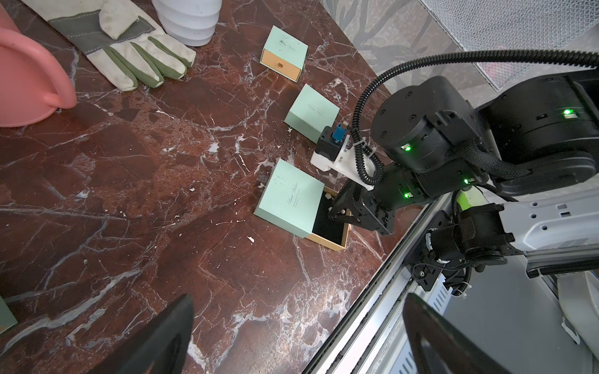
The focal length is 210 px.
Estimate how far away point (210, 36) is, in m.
0.429
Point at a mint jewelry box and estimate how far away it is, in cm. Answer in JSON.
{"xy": [296, 200], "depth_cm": 34.0}
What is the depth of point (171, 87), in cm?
36.9
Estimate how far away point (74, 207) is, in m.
0.257
